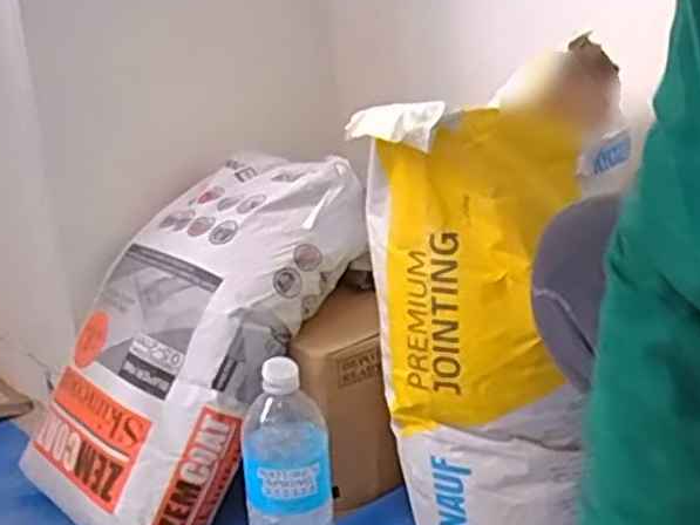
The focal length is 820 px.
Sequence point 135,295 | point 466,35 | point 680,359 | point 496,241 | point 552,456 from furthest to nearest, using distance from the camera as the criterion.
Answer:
point 466,35 → point 135,295 → point 552,456 → point 496,241 → point 680,359

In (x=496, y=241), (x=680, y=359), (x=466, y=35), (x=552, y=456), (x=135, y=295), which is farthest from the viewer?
(x=466, y=35)

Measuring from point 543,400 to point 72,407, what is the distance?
508mm

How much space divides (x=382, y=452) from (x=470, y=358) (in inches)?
9.02

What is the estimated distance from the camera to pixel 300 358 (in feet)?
2.76

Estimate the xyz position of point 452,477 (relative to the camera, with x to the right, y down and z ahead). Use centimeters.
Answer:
(9.7, 20.6, 78.9)

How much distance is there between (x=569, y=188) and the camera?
0.70 m

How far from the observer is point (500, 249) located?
69.1 centimetres

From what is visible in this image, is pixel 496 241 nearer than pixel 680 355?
No

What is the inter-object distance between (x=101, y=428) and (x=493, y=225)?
0.46 meters

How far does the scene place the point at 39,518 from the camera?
93.9cm

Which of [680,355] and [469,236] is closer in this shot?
[680,355]

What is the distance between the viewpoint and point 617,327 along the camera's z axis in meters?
0.42

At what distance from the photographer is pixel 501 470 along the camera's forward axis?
2.540 feet

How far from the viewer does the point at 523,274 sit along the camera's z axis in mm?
694

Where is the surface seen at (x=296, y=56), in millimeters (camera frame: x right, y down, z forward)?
(-71, -266, 1070)

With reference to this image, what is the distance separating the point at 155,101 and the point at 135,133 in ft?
0.18

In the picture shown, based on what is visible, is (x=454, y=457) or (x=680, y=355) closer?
(x=680, y=355)

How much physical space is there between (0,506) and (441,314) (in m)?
0.61

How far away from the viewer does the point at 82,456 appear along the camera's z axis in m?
0.86

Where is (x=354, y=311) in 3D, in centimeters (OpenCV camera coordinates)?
(0.5, 5.6, 93.9)

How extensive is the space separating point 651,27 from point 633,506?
3.271 feet

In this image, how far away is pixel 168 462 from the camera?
814 millimetres
